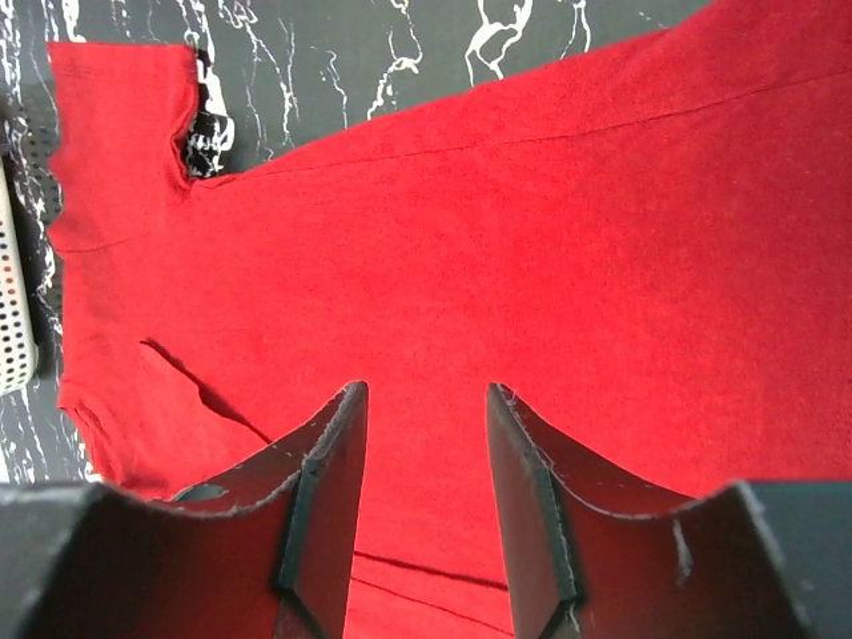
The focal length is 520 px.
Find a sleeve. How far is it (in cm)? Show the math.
Location: (125, 99)
Endpoints: (122, 45), (124, 239)
Apparent span = sqrt((124 - 122)**2 + (239 - 45)**2) = 194 px
True span ~ 14.0 cm
Distance from the camera = focal length * true span / apparent span = 520 * 14.0 / 194 = 37.5 cm
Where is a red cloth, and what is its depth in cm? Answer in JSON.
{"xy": [607, 232], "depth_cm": 22.0}
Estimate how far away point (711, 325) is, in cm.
20.6
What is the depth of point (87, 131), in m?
0.41
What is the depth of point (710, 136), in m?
0.19
